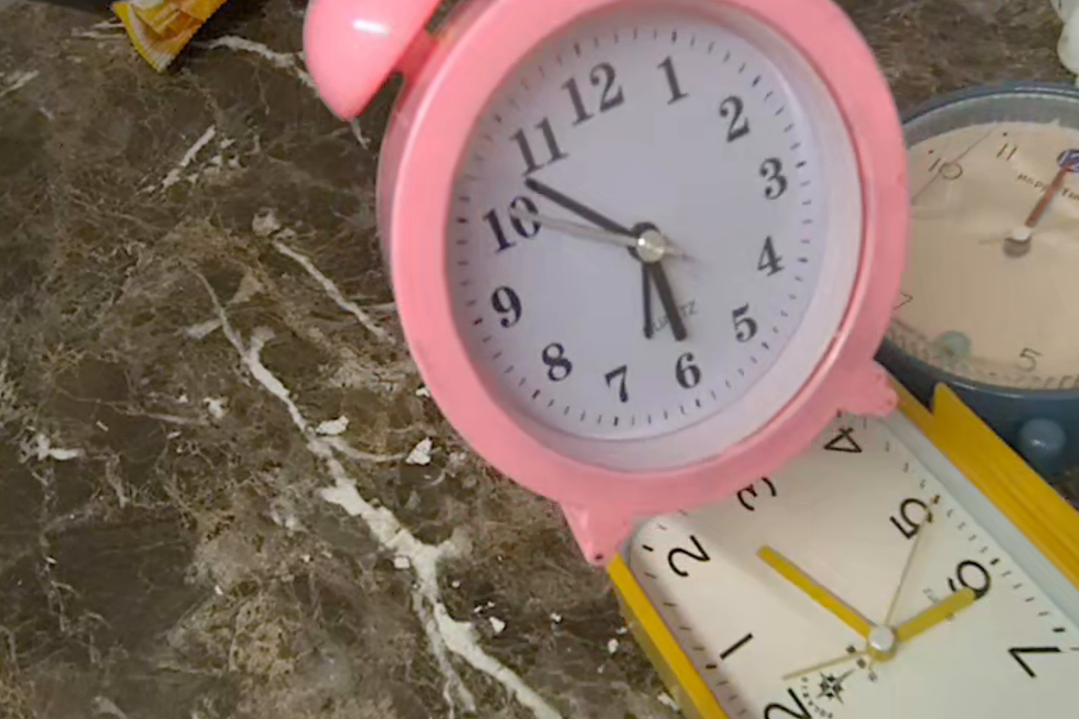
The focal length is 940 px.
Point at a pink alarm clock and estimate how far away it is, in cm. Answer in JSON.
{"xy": [646, 215], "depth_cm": 18.8}
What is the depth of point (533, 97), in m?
0.173
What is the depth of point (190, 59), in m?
0.493
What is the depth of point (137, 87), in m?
0.488
